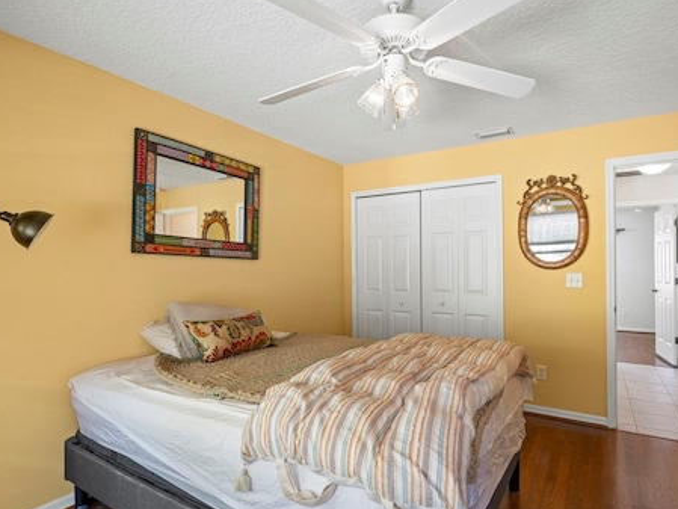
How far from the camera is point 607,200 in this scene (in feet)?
9.38

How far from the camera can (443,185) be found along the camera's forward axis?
3654 millimetres

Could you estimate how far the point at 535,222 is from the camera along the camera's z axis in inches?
124

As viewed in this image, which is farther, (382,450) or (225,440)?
(225,440)

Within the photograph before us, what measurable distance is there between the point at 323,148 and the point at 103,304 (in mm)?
2355

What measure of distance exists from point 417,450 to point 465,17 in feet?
4.72

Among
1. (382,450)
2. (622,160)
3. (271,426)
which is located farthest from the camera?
(622,160)

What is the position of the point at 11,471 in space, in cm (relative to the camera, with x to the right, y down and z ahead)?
(-162, 109, 192)

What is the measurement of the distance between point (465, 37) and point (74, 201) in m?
2.31

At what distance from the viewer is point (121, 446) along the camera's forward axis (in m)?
1.74

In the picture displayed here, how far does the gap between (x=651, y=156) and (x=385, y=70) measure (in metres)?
2.47

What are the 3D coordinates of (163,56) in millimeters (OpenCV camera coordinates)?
(-958, -1090, 2246)

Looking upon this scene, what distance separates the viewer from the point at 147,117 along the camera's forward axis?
2.61 metres

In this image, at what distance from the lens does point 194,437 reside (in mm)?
1384

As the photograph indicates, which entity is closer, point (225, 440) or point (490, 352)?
point (225, 440)

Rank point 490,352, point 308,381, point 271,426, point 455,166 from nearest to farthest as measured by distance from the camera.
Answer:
point 271,426, point 308,381, point 490,352, point 455,166

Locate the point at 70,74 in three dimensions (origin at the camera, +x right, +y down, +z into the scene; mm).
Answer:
(-1482, -989, 2292)

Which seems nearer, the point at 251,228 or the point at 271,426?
the point at 271,426

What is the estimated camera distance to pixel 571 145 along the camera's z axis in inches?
120

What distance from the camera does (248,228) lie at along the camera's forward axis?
10.5 ft

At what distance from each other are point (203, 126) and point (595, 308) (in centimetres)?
342

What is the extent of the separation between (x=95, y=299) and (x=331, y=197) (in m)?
2.50

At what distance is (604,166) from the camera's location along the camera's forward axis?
289cm
